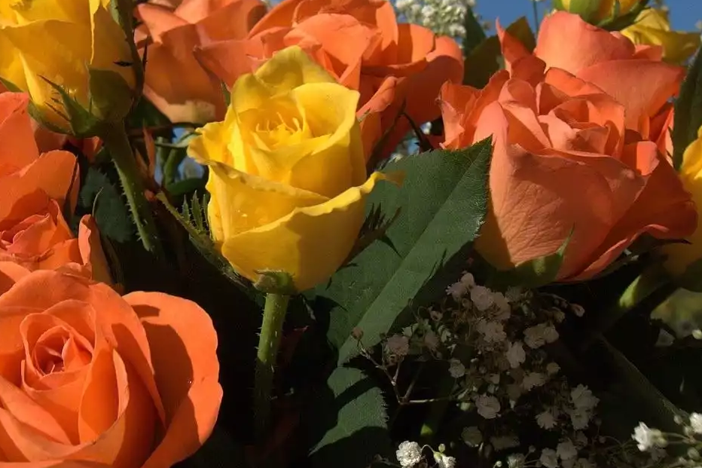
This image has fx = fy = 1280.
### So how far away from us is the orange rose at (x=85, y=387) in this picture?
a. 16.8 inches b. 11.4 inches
b. 11.4 inches

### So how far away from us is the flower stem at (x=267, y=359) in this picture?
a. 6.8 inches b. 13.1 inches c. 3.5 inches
b. 13.1 inches

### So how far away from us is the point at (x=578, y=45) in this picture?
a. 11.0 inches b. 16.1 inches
b. 16.1 inches

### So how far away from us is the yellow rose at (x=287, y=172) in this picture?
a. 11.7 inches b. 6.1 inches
a. 11.7 inches

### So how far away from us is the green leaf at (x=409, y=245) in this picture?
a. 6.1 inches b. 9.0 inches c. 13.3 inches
c. 13.3 inches

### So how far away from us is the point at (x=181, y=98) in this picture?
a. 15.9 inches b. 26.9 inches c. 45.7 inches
a. 15.9 inches

